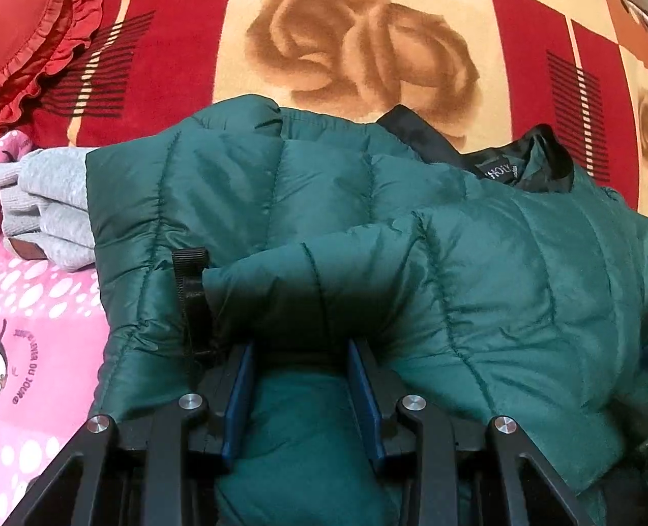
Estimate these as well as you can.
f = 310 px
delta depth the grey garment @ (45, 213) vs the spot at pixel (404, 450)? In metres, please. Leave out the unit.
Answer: 0.082
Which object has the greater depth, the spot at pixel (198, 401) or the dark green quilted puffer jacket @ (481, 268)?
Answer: dark green quilted puffer jacket @ (481, 268)
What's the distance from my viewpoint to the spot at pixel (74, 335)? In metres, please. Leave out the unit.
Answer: 0.124
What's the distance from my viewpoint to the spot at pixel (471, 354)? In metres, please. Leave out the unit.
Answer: 0.104
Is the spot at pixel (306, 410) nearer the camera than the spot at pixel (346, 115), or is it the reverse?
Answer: spot at pixel (306, 410)
